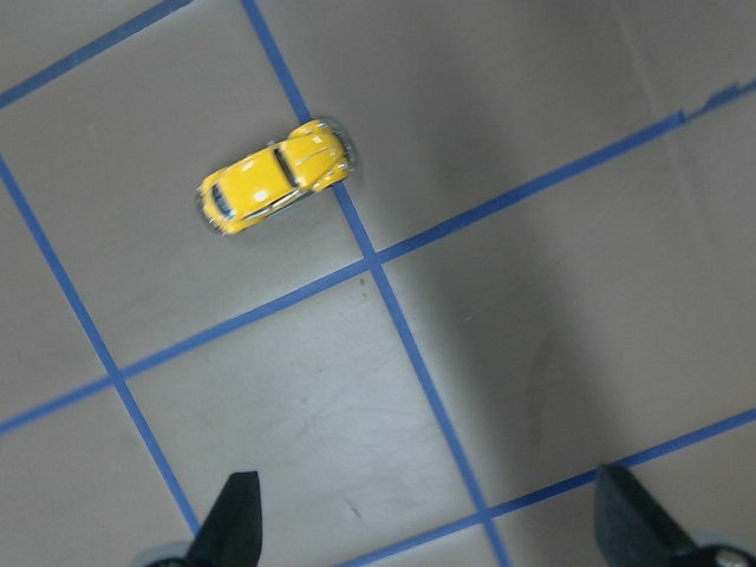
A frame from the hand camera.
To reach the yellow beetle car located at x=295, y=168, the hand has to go left.
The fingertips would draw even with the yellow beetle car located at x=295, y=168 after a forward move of 254 mm.
